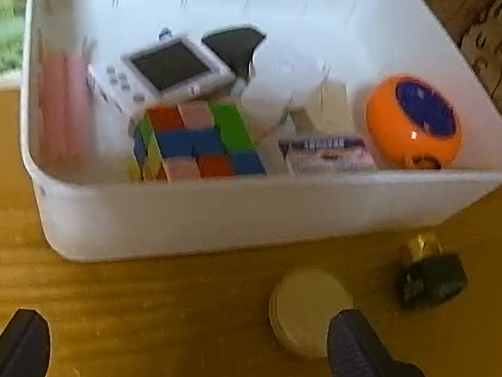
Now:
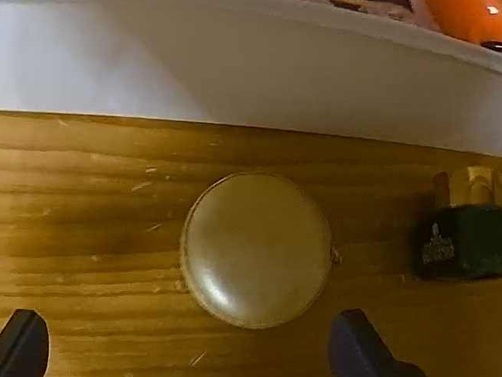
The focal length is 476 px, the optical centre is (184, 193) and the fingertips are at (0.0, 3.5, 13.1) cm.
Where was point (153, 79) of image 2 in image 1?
[247, 226]
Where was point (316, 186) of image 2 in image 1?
[338, 270]
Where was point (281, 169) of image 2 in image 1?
[316, 264]
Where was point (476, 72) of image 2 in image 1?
[413, 186]
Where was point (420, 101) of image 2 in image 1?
[385, 207]
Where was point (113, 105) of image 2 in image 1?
[212, 245]
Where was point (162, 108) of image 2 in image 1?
[243, 242]
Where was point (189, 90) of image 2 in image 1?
[260, 229]
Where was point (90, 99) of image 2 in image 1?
[198, 243]
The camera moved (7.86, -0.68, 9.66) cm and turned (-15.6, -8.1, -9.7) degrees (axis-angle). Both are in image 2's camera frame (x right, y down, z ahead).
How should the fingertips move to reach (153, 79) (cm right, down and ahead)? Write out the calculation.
Same point in image 1: (247, 226)
Lens distortion: small
Corrected for the turn = (247, 226) rotated by (15.6, 8.1, 9.7) degrees = (323, 111)
Shift in x = 323 - 153 = 170 px
Pixels from centre = 323 - 184 = 139 px
Depth = (focal length * move right - pixels from centre * move ahead) / shift = (476 * 7.86 - 139 * 9.66) / 170 = (3741.36 - 1342.74) / 170 = 2398.62 / 170 = 14.1 cm
Right of the camera = (x - centre x) * depth / focal length = (153 - 184) * 14.1 / 476 = -0.9 cm
Down from the camera = (y - centre y) * depth / focal length = (79 - 193) * 14.1 / 476 = -3.4 cm
Offset = (right, down, depth) - fingertips = (-0.9, -3.4, 14.1) - (0.0, 3.5, 13.1) = (-0.9, -6.9, 1.0) cm
Between the fingers? no
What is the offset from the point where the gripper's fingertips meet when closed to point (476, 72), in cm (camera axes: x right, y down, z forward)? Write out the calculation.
Same point in image 1: (413, 186)
Lens distortion: too large to triangulate
Estimated depth: about 11.4 cm
Right of the camera: about 8.3 cm
Down from the camera: about -3.4 cm
Offset = (right, down, depth) - fingertips = (8.3, -3.4, 11.4) - (0.0, 3.5, 13.1) = (8.3, -6.9, -1.7) cm
Between the fingers? no
